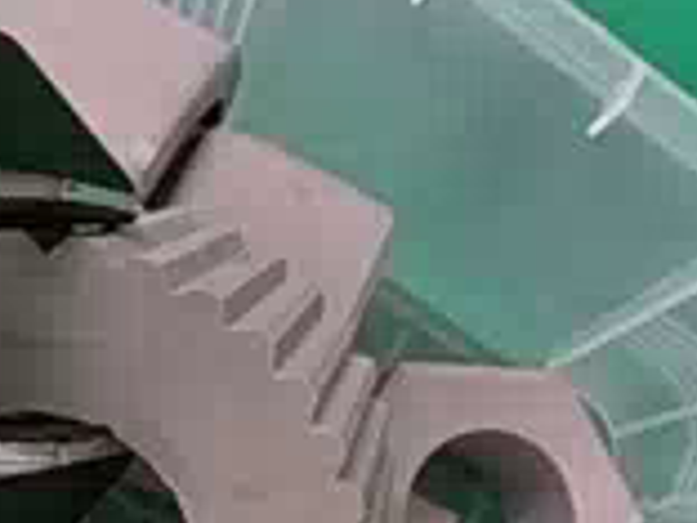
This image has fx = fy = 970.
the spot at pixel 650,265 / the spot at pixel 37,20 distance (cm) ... 15.3
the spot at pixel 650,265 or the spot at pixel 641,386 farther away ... spot at pixel 641,386
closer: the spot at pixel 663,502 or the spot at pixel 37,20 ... spot at pixel 37,20
